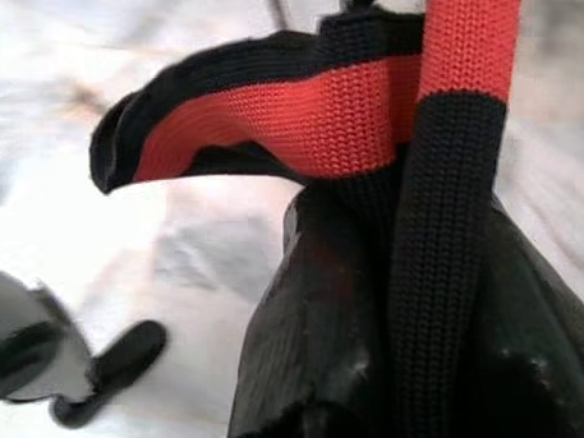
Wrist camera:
Which one is closer up, pixel (x=387, y=333) or pixel (x=28, y=139)?
[a] pixel (x=387, y=333)
[b] pixel (x=28, y=139)
[a] pixel (x=387, y=333)

Report the depth difference of pixel (x=170, y=96) with respect to pixel (x=392, y=231).
[a] 4.3 cm
[b] 2.3 cm
[b] 2.3 cm

Tell me how far it is between pixel (x=210, y=256) and pixel (x=392, y=231).
[a] 145.2 cm
[b] 83.5 cm
[c] 252.5 cm
[b] 83.5 cm

How do pixel (x=203, y=93) and pixel (x=210, y=256) compare, which is closer to the camera?
[a] pixel (x=210, y=256)
[b] pixel (x=203, y=93)
[b] pixel (x=203, y=93)

